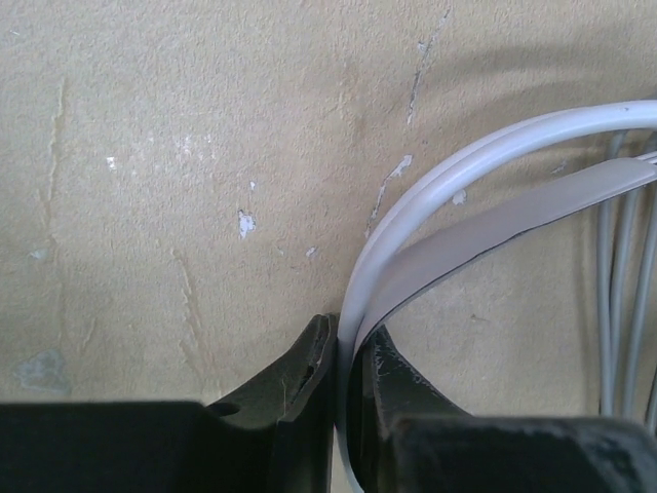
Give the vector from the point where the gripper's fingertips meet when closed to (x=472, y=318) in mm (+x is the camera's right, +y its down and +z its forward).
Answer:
(45, 0, 9)

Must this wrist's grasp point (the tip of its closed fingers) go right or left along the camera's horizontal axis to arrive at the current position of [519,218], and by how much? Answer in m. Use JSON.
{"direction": "right", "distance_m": 0.041}

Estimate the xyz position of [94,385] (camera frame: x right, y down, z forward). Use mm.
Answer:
(-80, 48, 159)

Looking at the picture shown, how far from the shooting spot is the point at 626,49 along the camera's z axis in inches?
5.32

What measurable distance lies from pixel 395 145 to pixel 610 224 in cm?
8.4

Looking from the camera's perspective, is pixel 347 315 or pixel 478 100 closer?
pixel 347 315

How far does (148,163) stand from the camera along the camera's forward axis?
0.142 m

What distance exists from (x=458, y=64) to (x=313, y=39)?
46mm

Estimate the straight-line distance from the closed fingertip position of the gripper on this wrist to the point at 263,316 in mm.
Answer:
31

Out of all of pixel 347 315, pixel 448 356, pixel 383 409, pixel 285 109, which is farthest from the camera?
pixel 448 356

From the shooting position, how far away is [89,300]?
0.498 ft

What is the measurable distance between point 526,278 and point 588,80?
70 mm

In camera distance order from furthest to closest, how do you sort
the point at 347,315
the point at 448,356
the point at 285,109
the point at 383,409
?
the point at 448,356 → the point at 285,109 → the point at 347,315 → the point at 383,409

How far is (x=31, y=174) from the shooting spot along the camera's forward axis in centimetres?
14.2

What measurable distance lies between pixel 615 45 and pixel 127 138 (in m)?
0.158

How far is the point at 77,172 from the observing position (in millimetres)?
142

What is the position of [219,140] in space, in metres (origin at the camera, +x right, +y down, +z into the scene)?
(-0.033, -0.033, 0.140)

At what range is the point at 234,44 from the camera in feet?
0.439

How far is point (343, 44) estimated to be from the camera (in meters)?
0.134

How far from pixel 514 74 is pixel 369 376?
0.349ft

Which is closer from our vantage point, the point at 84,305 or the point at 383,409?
the point at 383,409

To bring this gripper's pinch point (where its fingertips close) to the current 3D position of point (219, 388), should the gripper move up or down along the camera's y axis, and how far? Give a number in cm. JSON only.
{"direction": "down", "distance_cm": 2.4}

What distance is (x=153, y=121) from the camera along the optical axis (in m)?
0.139

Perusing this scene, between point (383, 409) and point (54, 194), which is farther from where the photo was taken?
point (54, 194)

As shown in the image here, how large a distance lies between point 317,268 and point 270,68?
0.065 m

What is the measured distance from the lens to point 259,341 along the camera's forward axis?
0.157 metres

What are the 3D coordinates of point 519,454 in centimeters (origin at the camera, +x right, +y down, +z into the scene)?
(1.4, 1.5, 3.1)
